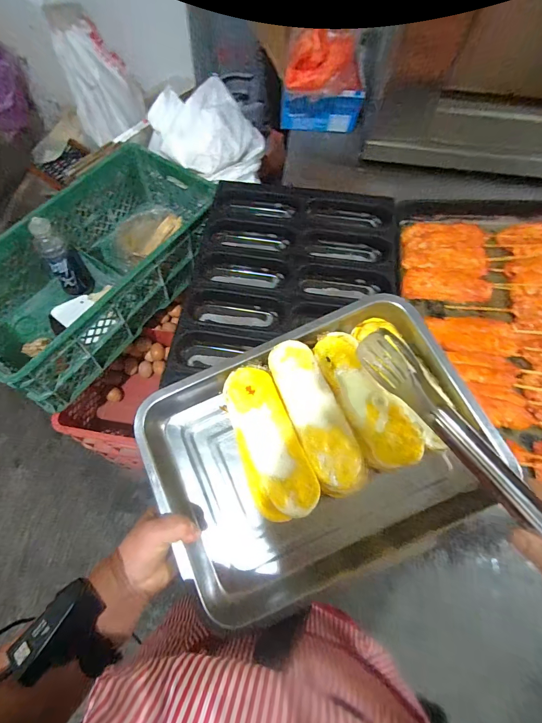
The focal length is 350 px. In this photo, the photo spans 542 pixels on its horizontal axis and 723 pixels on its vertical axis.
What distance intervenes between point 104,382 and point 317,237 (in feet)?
2.216

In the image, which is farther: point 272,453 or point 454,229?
point 454,229

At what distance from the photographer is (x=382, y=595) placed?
1.130 meters

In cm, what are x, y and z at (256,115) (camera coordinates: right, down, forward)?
(-5.3, -80.0, 116.5)

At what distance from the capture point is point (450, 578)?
3.850ft

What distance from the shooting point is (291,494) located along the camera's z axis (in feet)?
1.114

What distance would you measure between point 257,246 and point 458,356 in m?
0.455

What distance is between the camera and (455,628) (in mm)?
1123

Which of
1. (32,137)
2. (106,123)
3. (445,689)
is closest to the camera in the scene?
(445,689)

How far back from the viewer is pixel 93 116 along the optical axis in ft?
4.838

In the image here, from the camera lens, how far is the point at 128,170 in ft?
3.203

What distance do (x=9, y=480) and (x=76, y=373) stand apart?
756mm

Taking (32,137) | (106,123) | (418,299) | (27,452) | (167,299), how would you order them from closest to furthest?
(418,299)
(167,299)
(27,452)
(106,123)
(32,137)

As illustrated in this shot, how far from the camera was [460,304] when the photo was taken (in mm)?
723

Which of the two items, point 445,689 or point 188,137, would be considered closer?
point 188,137

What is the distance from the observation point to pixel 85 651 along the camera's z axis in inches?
11.22

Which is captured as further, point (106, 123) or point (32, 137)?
point (32, 137)

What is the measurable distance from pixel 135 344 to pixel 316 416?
30.15 inches

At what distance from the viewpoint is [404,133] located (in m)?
0.886

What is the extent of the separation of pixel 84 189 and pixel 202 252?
17.64 inches

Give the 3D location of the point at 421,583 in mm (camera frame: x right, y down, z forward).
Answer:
(489, 731, 1180)

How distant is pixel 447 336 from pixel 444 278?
13.4 cm

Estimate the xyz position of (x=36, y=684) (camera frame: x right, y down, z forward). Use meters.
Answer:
(-0.181, 0.248, 0.252)
